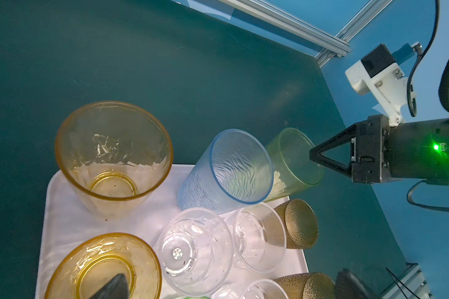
Measured along the approach axis, the fingertips are short of the tray located at (x=71, y=224) by 12 cm.
For the fingers to line up with the tray located at (x=71, y=224), the hand should shift 18 cm left.
